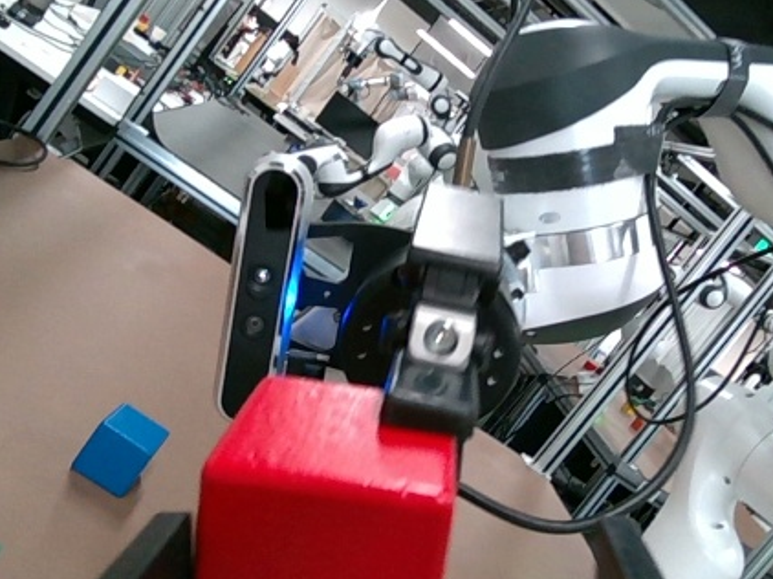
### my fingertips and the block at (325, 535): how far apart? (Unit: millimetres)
26 mm

